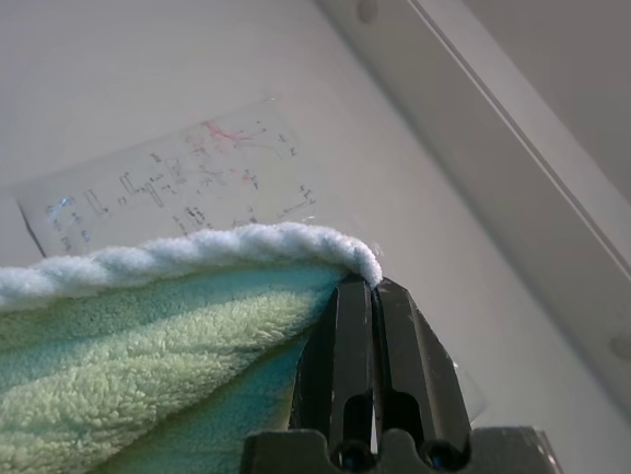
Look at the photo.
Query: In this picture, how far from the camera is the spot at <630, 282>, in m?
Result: Looks like 1.17 meters.
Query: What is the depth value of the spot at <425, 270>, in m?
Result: Somewhere near 1.31 meters.
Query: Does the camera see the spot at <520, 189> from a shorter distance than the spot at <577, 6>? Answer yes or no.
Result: No
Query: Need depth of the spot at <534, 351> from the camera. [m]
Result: Roughly 1.33 meters from the viewpoint.
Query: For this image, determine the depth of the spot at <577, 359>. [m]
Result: Close to 1.37 meters.
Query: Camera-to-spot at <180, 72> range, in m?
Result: I'd estimate 1.26 meters.
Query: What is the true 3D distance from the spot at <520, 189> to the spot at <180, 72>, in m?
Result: About 1.06 meters.
